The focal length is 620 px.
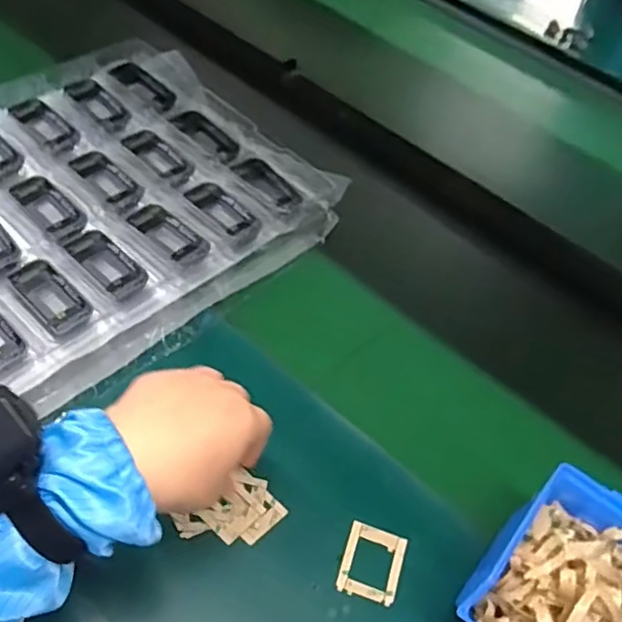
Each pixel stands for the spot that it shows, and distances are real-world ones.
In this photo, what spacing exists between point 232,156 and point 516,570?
435 mm

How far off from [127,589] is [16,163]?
39.2cm

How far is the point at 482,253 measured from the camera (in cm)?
85.8

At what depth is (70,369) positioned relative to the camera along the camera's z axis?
44.9cm

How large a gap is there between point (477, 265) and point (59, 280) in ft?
1.826

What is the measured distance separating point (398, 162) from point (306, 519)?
0.530 metres

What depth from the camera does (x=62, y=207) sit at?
0.534 metres

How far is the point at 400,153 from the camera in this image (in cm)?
84.8

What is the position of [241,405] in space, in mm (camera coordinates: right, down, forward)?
(-43, 58, 373)

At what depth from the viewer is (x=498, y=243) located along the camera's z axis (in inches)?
33.25

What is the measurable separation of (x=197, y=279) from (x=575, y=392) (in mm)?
503

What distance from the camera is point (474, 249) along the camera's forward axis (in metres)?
0.863

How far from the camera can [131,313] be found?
0.486 meters

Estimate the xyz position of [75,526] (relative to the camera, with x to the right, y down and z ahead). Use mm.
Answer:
(-119, 108, 284)

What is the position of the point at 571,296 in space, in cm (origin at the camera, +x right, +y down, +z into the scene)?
(28.4, -0.3, 80.6)

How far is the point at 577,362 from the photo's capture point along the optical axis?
2.641ft

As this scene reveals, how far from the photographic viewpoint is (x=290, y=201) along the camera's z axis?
1.995 ft
